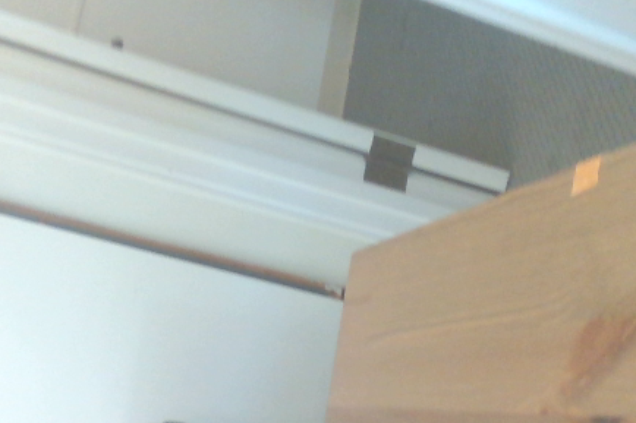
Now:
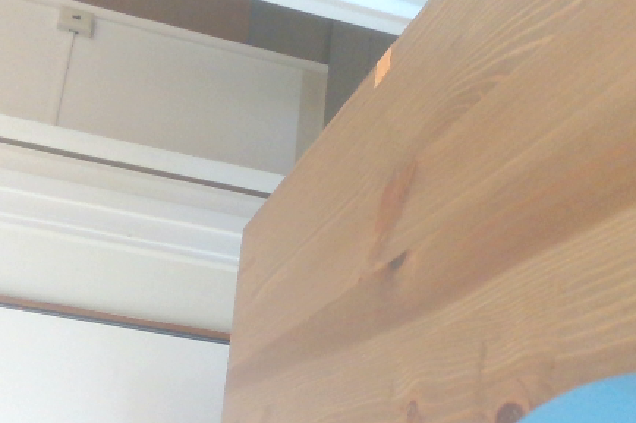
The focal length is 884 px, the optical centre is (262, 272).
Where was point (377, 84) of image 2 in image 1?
[576, 192]
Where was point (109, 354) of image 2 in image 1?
[130, 276]
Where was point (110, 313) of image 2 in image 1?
[133, 234]
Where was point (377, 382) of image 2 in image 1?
out of view
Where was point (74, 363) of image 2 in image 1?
[94, 282]
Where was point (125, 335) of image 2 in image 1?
[147, 258]
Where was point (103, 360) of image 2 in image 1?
[124, 282]
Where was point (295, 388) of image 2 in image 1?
out of view
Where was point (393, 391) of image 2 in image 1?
out of view
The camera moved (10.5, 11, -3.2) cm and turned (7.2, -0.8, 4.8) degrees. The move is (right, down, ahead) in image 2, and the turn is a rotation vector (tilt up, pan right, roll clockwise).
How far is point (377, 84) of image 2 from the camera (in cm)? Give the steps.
In image 1: (576, 192)
Lens distortion: small
Without the rotation = (576, 192) rotated by (-7.2, 0.8, -4.8) degrees = (585, 277)
Shift in x = 585 − 377 = 208 px
Pixels from centre = 585 − 262 = 323 px
Depth = (focal length × move right − pixels from centre × move ahead) / shift = (884 × 10.5 − 323 × (-3.2)) / 208 = (9282 − (-1033.6)) / 208 = 10315.6 / 208 = 49.6 cm
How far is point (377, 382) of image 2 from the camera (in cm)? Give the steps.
In image 1: out of view, so can't triangulate
Depth by eye ≈ 42.5 cm
